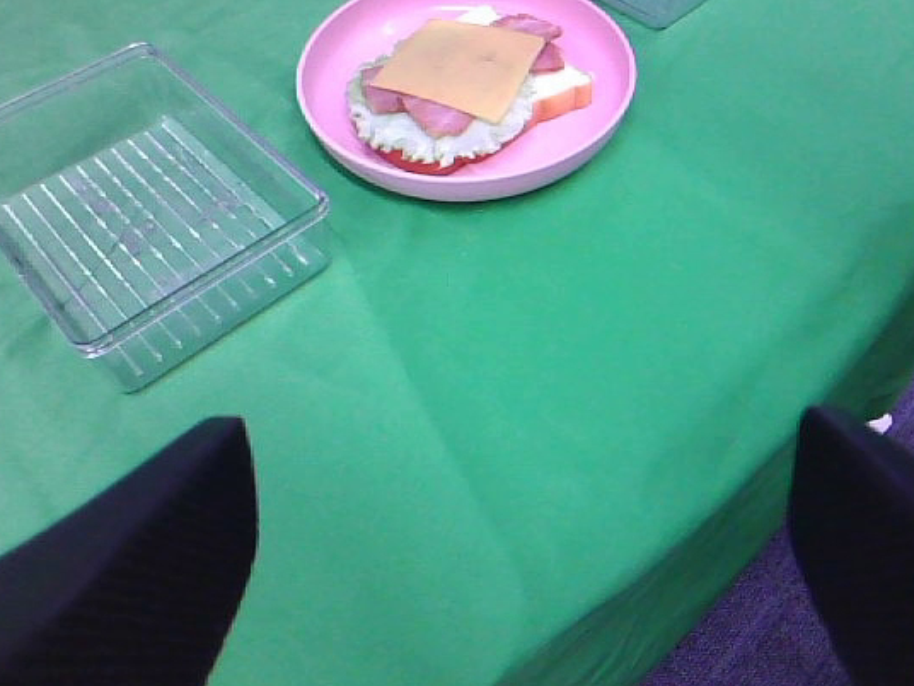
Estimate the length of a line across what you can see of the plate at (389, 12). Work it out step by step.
True span ≈ 20.6 cm
Opposite edges: (297, 85), (633, 85)
Span in the image = 633 - 297 = 336 px
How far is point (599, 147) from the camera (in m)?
0.496
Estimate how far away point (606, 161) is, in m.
0.514
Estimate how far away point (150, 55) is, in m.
0.509
